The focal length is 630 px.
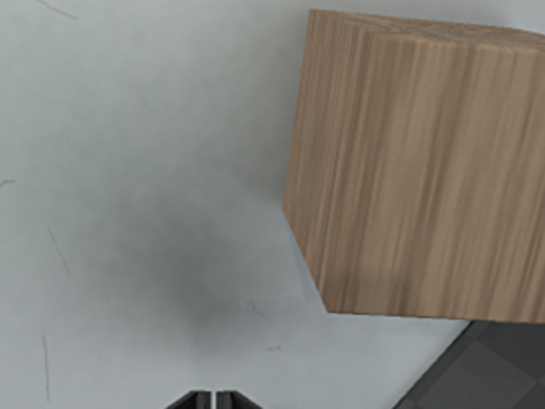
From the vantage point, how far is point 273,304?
0.167 m

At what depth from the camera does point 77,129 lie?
0.142 metres

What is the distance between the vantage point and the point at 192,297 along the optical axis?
0.535ft

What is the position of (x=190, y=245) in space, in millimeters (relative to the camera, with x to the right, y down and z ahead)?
(-21, 10, 157)

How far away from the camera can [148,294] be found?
0.161 m

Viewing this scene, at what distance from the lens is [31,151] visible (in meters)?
0.142

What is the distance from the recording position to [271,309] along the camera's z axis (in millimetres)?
168

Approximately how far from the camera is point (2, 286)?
154 mm

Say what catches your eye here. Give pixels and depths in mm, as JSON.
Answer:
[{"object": "block", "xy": [461, 167], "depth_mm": 106}]

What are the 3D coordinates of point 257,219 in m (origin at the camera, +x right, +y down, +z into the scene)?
(-0.004, 0.004, 0.157)

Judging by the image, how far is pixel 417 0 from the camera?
14.3cm
